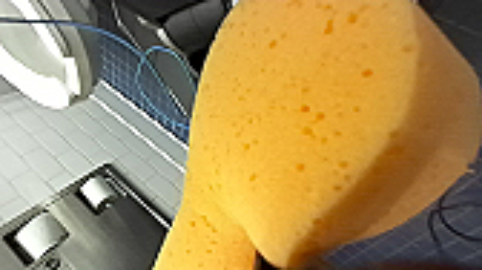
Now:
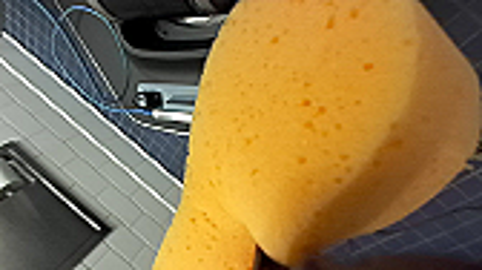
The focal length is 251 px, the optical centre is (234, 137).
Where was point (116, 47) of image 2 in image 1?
[185, 76]
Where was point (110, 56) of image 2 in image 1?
[180, 84]
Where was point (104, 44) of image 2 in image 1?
[176, 75]
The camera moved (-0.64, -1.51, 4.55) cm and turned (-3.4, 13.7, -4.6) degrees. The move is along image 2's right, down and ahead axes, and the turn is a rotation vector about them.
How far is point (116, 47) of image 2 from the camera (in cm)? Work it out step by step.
Same point in image 1: (185, 76)
Lens distortion: small
Corrected for the turn = (185, 76) rotated by (3.4, -13.7, 4.6) degrees = (123, 48)
Shift in x = 123 − 116 = 7 px, too small to triangulate
Estimated depth ≈ 43.4 cm
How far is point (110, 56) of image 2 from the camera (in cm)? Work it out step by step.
Same point in image 1: (180, 84)
Lens distortion: small
Corrected for the turn = (180, 84) rotated by (3.4, -13.7, 4.6) degrees = (117, 56)
Shift in x = 117 − 110 = 7 px, too small to triangulate
Estimated depth ≈ 44.6 cm
